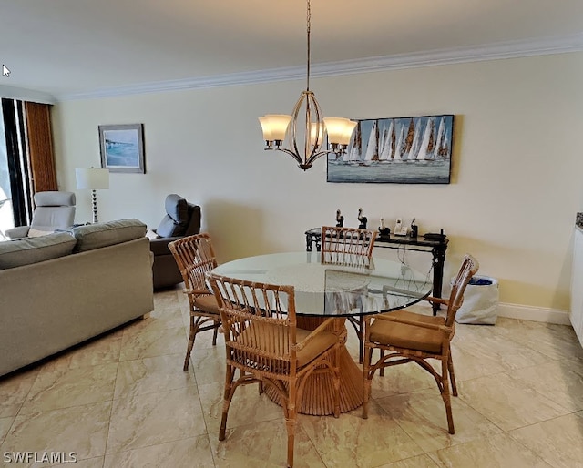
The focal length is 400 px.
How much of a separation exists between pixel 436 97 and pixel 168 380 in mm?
3380

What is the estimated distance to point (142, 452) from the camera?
2.02 metres

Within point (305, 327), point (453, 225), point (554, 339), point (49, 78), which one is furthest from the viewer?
point (49, 78)

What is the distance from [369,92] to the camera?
4.14 metres

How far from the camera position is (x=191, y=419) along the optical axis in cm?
229

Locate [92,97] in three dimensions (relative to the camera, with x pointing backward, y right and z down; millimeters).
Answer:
(-5809, -2856, -1954)

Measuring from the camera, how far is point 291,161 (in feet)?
15.2

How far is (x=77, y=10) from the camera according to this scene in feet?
9.07

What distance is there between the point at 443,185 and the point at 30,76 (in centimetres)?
496

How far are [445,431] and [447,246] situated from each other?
6.94ft

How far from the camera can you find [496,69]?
3.62 m

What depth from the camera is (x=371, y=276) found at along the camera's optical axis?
263cm

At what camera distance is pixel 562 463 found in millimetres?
1941

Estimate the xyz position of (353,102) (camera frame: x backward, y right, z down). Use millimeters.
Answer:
(-4227, 651, -1374)

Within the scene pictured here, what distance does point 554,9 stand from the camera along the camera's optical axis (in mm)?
2734

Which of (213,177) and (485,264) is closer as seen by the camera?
(485,264)

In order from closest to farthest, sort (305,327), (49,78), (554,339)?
(305,327), (554,339), (49,78)

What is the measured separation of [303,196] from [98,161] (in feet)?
11.0

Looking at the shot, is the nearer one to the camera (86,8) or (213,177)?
(86,8)

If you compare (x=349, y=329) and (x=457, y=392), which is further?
(x=349, y=329)

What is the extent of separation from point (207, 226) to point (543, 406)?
13.2ft

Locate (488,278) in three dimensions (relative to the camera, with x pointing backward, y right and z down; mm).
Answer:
(-3785, 1844, 413)

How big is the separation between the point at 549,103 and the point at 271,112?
275 centimetres
